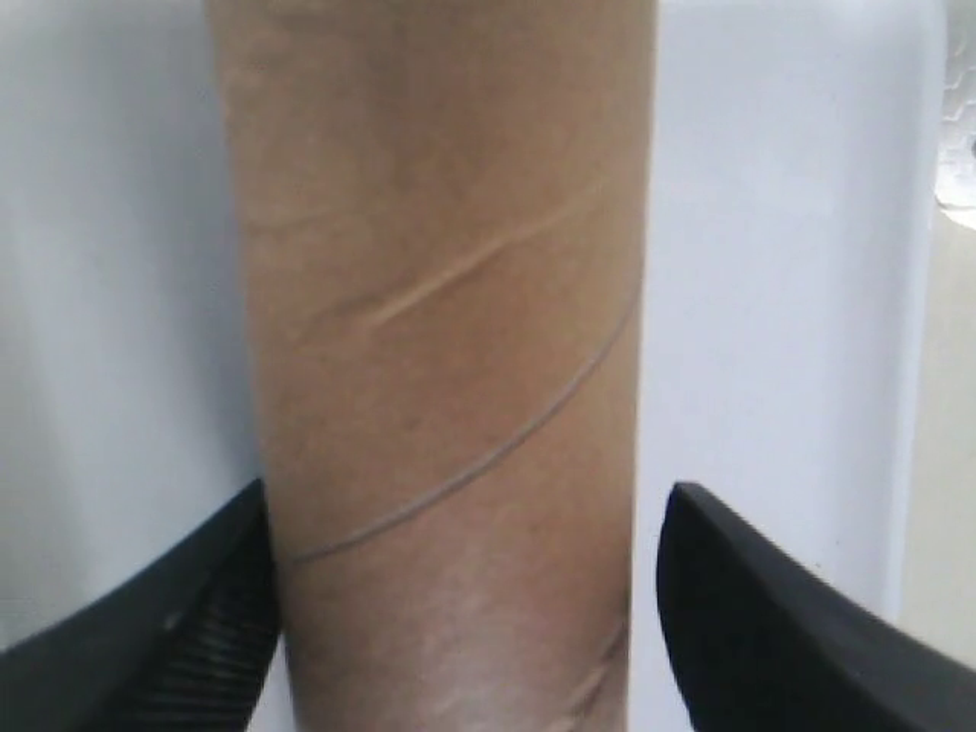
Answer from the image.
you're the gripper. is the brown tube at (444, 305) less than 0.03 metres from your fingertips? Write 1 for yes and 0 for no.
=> 0
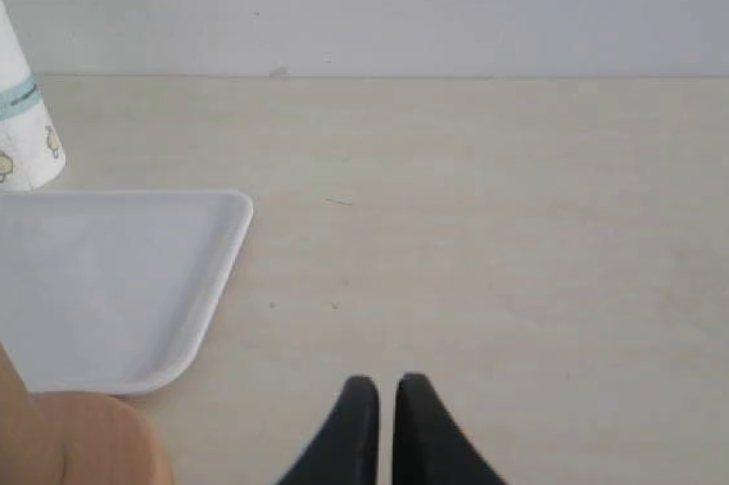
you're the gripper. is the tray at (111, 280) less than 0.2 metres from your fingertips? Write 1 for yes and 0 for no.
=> 0
